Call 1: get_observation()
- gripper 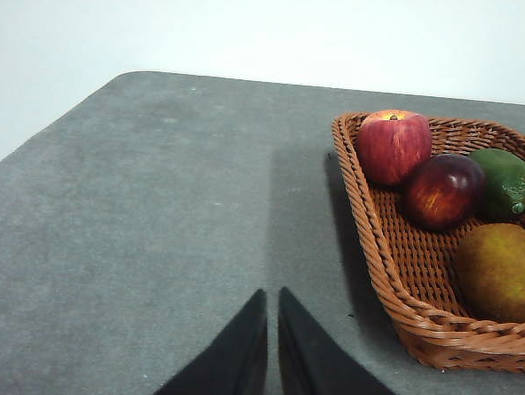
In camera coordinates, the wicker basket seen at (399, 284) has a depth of 20.5 centimetres.
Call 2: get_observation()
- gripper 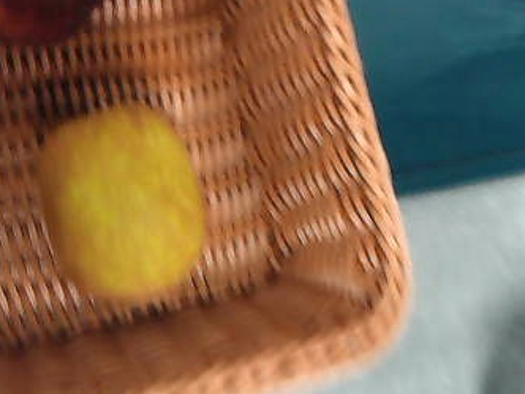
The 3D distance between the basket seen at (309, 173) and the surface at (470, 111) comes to 11.6 centimetres.
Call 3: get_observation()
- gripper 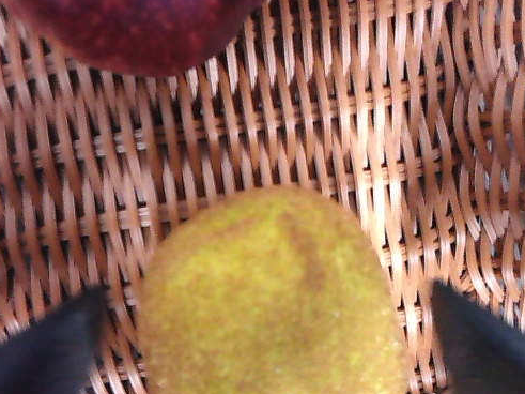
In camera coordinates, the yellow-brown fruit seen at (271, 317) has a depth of 9.4 centimetres.
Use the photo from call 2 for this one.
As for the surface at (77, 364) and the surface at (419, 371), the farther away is the surface at (419, 371).
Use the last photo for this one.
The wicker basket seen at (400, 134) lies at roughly 13.8 centimetres from the camera.
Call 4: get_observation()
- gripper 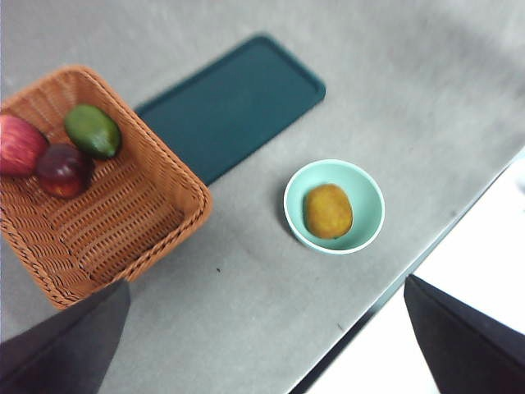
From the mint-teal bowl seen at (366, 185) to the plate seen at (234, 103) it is 23.6 centimetres.
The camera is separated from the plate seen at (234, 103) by 55.9 centimetres.
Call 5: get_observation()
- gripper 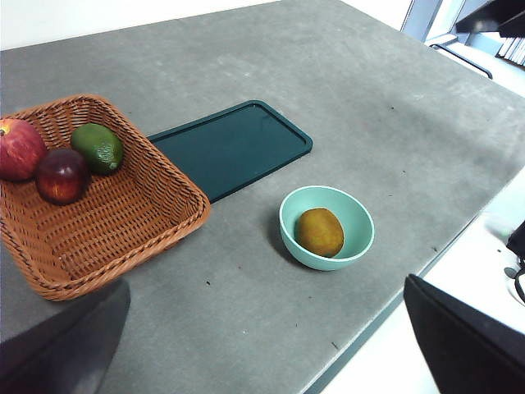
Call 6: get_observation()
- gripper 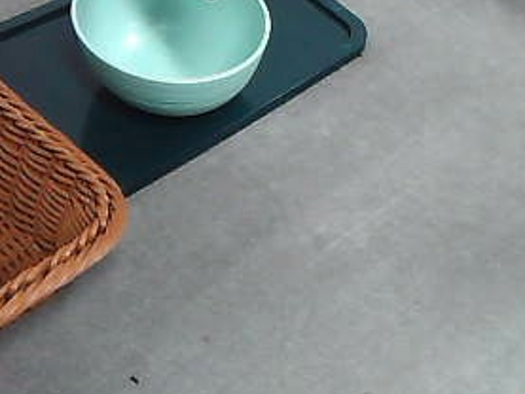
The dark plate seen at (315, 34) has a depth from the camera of 63.1 centimetres.
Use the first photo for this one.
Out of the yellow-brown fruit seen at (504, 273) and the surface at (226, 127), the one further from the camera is the surface at (226, 127).
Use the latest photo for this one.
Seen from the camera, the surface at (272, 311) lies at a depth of 48.2 centimetres.
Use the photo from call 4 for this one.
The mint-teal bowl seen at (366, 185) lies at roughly 46.2 centimetres from the camera.
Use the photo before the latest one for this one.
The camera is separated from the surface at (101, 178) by 50.4 centimetres.
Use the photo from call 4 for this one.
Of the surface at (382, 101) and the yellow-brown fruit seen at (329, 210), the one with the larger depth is the surface at (382, 101).
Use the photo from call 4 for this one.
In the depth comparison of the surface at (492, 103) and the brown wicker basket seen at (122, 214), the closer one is the brown wicker basket seen at (122, 214).
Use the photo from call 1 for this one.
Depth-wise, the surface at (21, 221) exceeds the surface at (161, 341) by 8.8 centimetres.
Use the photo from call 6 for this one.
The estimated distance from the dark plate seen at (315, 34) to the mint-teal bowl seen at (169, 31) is 10.7 centimetres.
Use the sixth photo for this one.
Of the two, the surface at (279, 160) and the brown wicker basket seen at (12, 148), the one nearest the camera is the brown wicker basket seen at (12, 148).
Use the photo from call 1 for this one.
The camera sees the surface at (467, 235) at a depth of 27.6 centimetres.
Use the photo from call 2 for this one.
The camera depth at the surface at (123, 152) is 25.2 centimetres.
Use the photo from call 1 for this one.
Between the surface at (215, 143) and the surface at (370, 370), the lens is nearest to the surface at (370, 370).
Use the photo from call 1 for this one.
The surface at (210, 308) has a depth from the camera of 26.4 centimetres.
